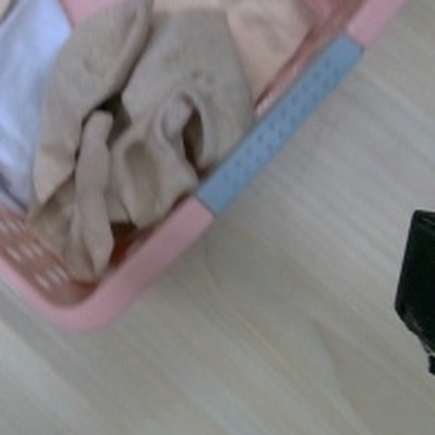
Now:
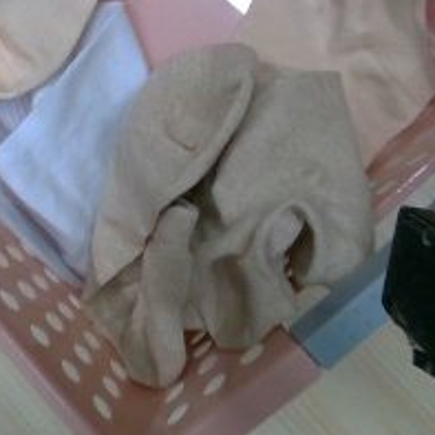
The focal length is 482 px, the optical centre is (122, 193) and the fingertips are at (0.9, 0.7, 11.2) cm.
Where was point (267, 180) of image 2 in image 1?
[163, 83]
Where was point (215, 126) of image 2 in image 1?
[119, 49]
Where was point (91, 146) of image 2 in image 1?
[27, 92]
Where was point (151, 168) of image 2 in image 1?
[73, 93]
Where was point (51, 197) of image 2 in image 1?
out of view
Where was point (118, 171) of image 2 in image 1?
[49, 105]
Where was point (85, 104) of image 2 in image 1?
[18, 57]
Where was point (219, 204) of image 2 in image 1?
[127, 106]
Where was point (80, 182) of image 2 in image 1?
[19, 122]
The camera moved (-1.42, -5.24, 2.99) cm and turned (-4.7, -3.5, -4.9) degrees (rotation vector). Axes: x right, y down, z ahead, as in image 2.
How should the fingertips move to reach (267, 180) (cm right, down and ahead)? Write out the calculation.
Same point in image 1: (163, 83)
Lens distortion: small
With the camera's turn undone = (163, 83) rotated by (4.7, 3.5, 4.9) degrees = (205, 45)
Shift in y = 45 - 180 = -135 px
Pixels from centre = 45 - 193 = -148 px
Depth = (focal length * move down - pixels from centre * move ahead) / shift = (482 * (-5.24) - (-148) * 2.99) / (-135) = (-2525.68 - (-442.52)) / (-135) = -2083.16 / (-135) = 15.4 cm
Right of the camera = (x - centre x) * depth / focal length = (267 - 122) * 15.4 / 482 = 4.6 cm
Down from the camera = (y - centre y) * depth / focal length = (180 - 193) * 15.4 / 482 = -0.4 cm
From the fingertips = (right, down, depth) - fingertips = (4.6, -0.4, 15.4) - (0.9, 0.7, 11.2) = (3.7, -1.1, 4.2) cm
Between the fingers? no
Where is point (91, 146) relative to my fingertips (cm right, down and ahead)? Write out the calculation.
Same point in image 1: (27, 92)
Lens distortion: small
With the camera's turn undone = (27, 92) rotated by (4.7, 3.5, 4.9) degrees = (66, 44)
Shift in y = 44 - 146 = -102 px
Pixels from centre = 44 - 193 = -149 px
Depth = (focal length * move down - pixels from centre * move ahead) / shift = (482 * (-5.24) - (-149) * 2.99) / (-102) = (-2525.68 - (-445.51)) / (-102) = -2080.17 / (-102) = 20.4 cm
Right of the camera = (x - centre x) * depth / focal length = (91 - 122) * 20.4 / 482 = -1.3 cm
Down from the camera = (y - centre y) * depth / focal length = (146 - 193) * 20.4 / 482 = -2.0 cm
From the fingertips = (right, down, depth) - fingertips = (-1.3, -2.0, 20.4) - (0.9, 0.7, 11.2) = (-2.2, -2.7, 9.2) cm
Between the fingers? no
